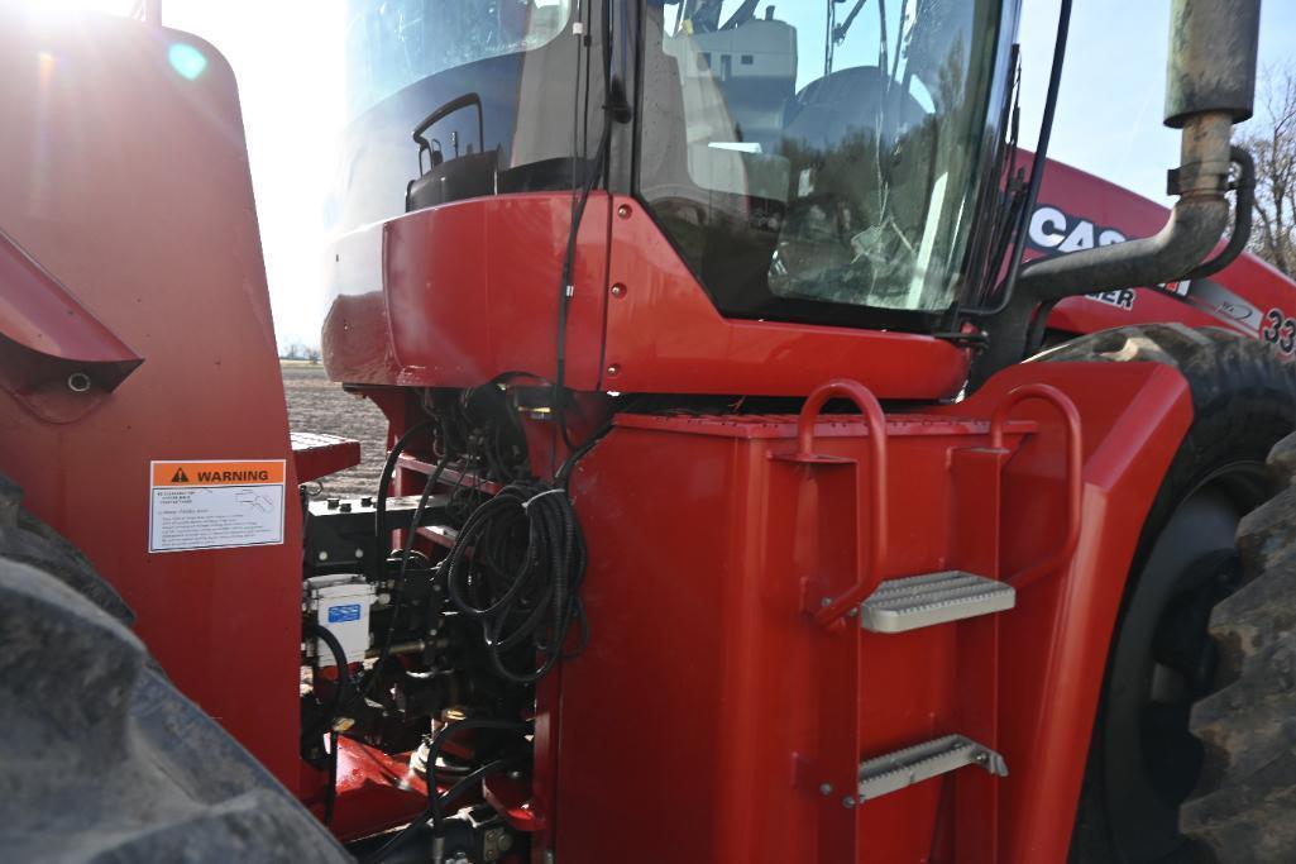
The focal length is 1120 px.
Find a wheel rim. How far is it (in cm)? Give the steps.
Position in the image: (1170, 664)
Edge pixels: (1123, 859), (1220, 469)
Span in pixels = sqrt((1220 - 1123)^2 + (859 - 469)^2) = 402 px
Real span: about 98.7 cm
Distance = focal length * real span / span in pixels = 1120 * 98.7 / 402 = 275.0 cm
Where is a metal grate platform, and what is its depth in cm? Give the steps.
Position in the image: (933, 601)
Edge pixels: (860, 611), (1014, 591)
Span in pixels = sqrt((1014 - 860)^2 + (611 - 591)^2) = 155 px
Real span: about 31.5 cm
Distance = focal length * real span / span in pixels = 1120 * 31.5 / 155 = 227.6 cm
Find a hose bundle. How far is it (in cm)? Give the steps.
Position in the image: (520, 574)
Edge pixels: (520, 481), (525, 681)
Span in pixels = sqrt((525 - 520)^2 + (681 - 481)^2) = 200 px
Real span: about 45.9 cm
Distance = focal length * real span / span in pixels = 1120 * 45.9 / 200 = 257.0 cm
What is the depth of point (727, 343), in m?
2.530
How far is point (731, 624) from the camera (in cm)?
218.8
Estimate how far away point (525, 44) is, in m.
2.458
